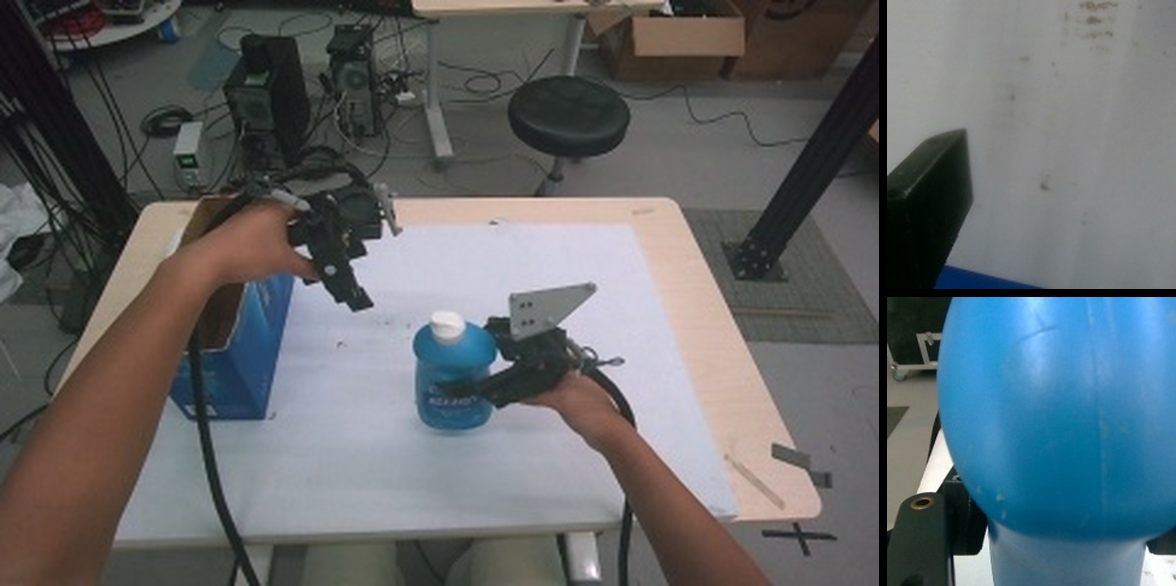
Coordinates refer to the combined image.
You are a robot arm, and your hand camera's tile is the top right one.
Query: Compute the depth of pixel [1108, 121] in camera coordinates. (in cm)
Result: approximately 26.3 cm
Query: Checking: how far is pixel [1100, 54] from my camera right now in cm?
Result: approximately 26.0 cm
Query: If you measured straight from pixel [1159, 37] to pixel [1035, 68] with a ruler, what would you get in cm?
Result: approximately 9.7 cm
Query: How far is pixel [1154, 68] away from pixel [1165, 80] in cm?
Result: approximately 1.2 cm
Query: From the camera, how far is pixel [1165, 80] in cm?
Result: approximately 25.2 cm
